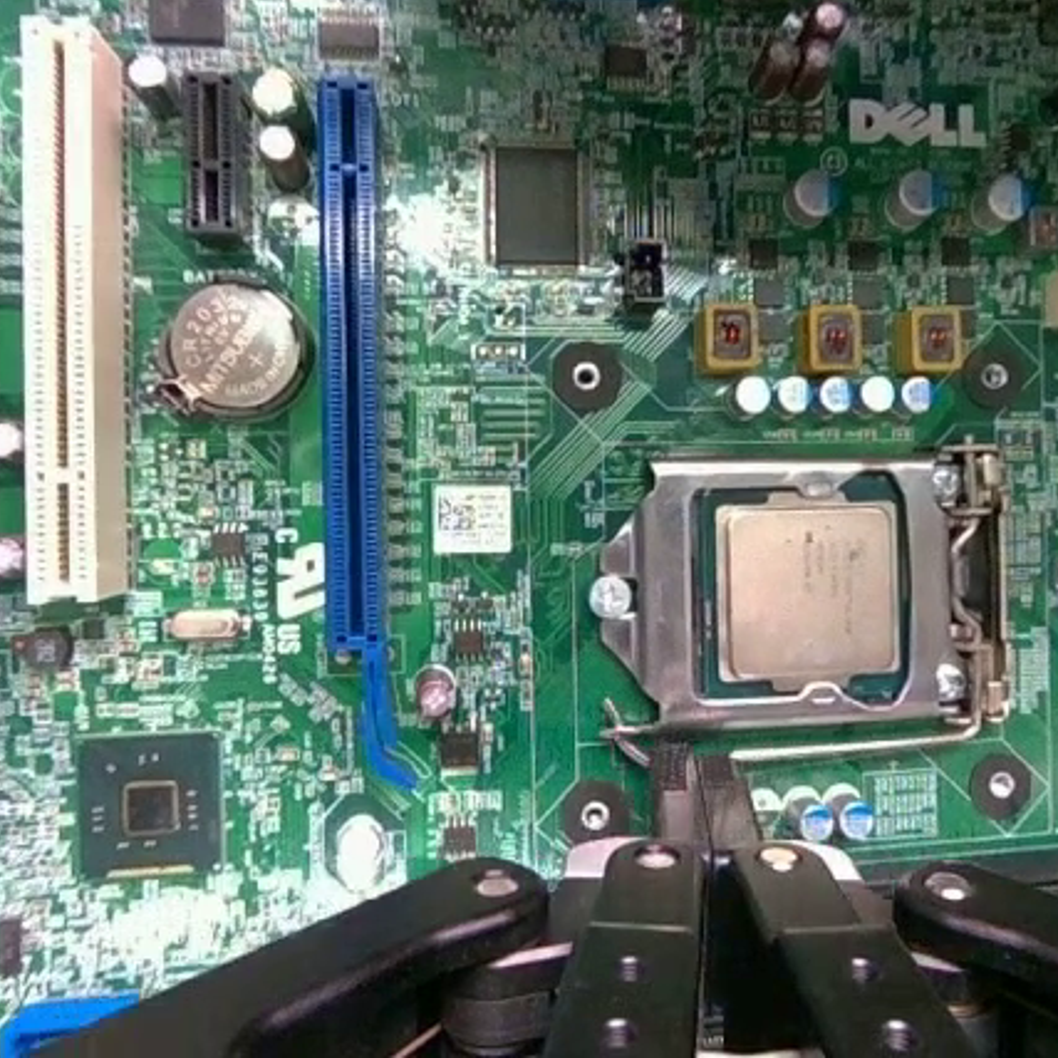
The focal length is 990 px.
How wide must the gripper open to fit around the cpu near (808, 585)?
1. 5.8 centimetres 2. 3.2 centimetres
2. 3.2 centimetres

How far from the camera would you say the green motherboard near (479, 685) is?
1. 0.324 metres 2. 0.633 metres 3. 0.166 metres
3. 0.166 metres

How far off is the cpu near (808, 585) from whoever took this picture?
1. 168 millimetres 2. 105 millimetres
1. 168 millimetres

